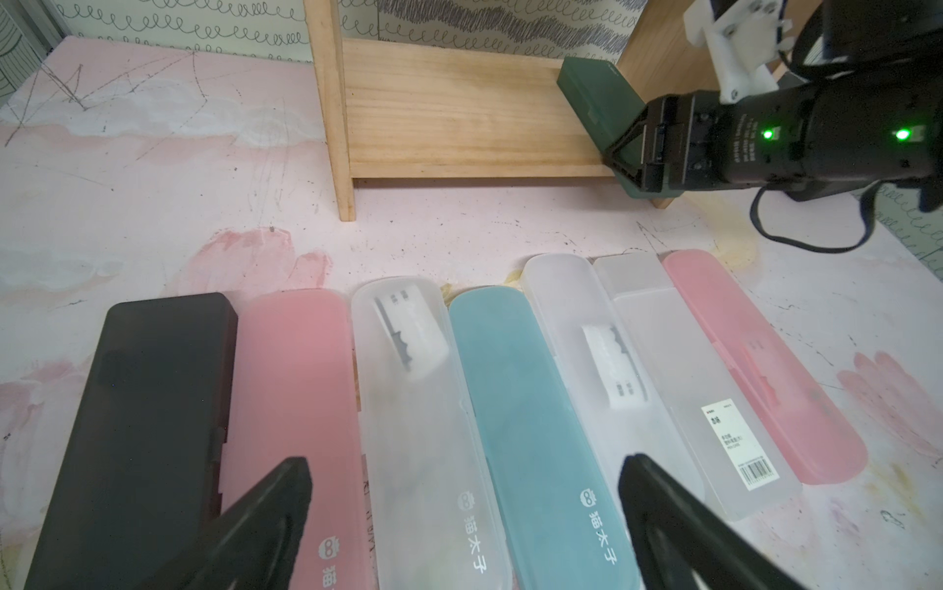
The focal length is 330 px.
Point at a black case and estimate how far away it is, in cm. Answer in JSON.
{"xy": [135, 496], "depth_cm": 17.5}
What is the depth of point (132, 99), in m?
0.36
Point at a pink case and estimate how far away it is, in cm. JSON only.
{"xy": [820, 443], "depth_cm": 27.7}
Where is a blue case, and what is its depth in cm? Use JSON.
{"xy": [565, 525], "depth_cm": 21.0}
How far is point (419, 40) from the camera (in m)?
0.49
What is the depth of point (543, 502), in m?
0.21
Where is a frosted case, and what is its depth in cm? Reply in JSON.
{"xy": [437, 521], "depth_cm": 19.7}
